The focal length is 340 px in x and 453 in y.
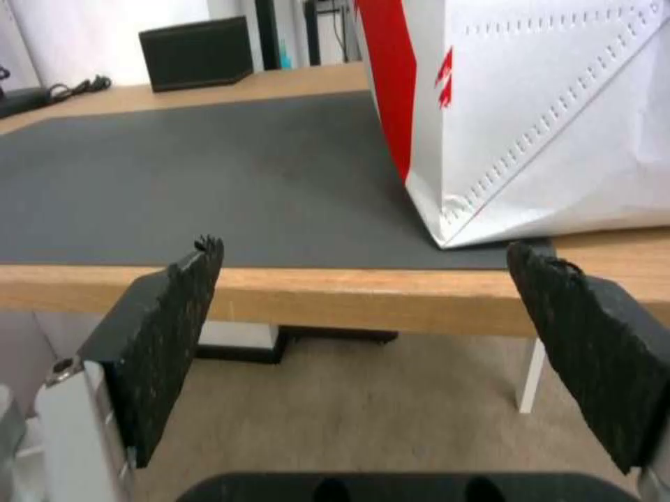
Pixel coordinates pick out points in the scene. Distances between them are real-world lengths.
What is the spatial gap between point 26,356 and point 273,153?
1.227 m

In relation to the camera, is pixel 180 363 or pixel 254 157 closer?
pixel 180 363

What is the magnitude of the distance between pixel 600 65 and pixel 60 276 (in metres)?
0.377

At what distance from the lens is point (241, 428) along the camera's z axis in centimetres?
106.8

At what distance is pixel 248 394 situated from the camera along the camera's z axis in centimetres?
116.4

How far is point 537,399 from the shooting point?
1.038 m

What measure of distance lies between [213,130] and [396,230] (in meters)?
0.343

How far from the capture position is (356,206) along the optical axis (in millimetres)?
282

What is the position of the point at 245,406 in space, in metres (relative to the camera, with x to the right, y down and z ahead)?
(-0.300, 0.388, 1.127)

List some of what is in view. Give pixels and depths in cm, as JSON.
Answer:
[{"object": "black box", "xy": [196, 52], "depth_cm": 71.9}]

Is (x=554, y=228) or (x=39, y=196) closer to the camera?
(x=554, y=228)

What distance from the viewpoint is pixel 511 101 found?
0.192 meters

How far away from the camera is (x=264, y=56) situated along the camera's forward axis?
95.3cm

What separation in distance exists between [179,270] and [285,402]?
43.09 inches

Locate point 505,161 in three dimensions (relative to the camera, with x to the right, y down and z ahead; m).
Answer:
(0.103, -0.041, 0.205)

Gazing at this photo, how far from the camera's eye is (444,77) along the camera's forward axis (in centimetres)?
19.2

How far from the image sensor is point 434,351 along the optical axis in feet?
3.969

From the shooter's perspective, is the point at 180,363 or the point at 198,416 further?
the point at 198,416
